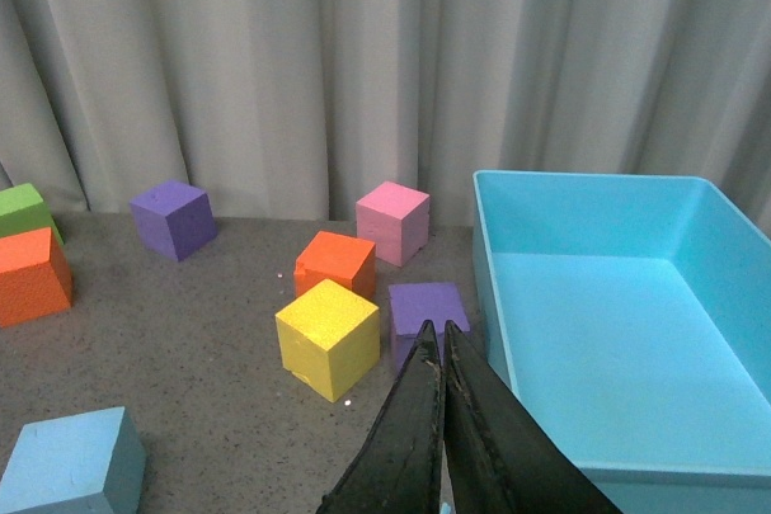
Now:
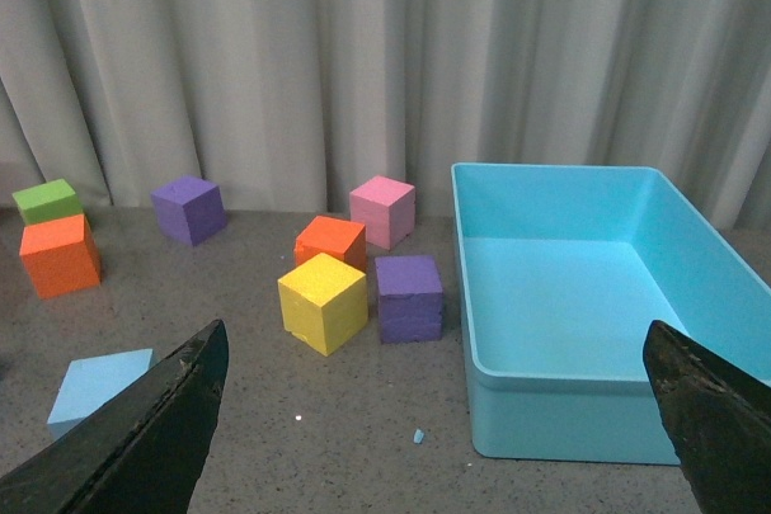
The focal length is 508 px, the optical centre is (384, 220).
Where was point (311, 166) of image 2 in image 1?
[312, 170]
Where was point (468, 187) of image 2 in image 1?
[490, 196]
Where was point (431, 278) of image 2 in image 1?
[454, 312]
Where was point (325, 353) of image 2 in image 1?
[331, 399]
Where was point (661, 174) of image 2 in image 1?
[711, 185]
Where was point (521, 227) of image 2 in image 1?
[548, 241]
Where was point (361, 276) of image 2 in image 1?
[373, 309]
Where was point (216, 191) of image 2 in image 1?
[204, 198]
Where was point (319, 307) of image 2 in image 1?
[325, 351]
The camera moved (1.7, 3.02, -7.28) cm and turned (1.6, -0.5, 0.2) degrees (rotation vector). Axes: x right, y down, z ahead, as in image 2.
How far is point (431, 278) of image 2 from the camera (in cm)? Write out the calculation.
Match in image 1: (454, 312)
Lens distortion: small
Without the rotation = (454, 312) rotated by (-1.6, 0.5, -0.2) degrees = (459, 327)
Shift in y = 327 - 278 = 49 px
Pixels from centre = 327 - 220 = 107 px
Depth = (focal length * move down - pixels from centre * move ahead) / shift = (508 * 3.02 - 107 * (-7.28)) / 49 = (1534.16 - (-778.96)) / 49 = 2313.12 / 49 = 47.2 cm
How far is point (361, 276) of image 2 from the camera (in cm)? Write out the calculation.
Match in image 1: (373, 309)
Lens distortion: small
Without the rotation = (373, 309) rotated by (-1.6, 0.5, -0.2) degrees = (378, 324)
Shift in y = 324 - 276 = 48 px
Pixels from centre = 324 - 220 = 104 px
Depth = (focal length * move down - pixels from centre * move ahead) / shift = (508 * 3.02 - 104 * (-7.28)) / 48 = (1534.16 - (-757.12)) / 48 = 2291.28 / 48 = 47.7 cm
